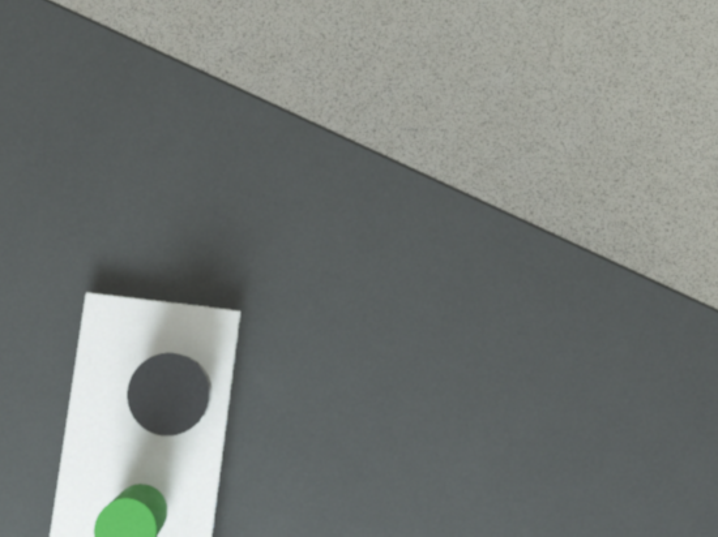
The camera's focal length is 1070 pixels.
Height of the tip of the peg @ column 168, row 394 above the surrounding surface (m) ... 0.026 m
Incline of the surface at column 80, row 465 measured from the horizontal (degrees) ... 0°
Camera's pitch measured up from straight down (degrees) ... 8°
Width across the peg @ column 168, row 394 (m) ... 0.033 m
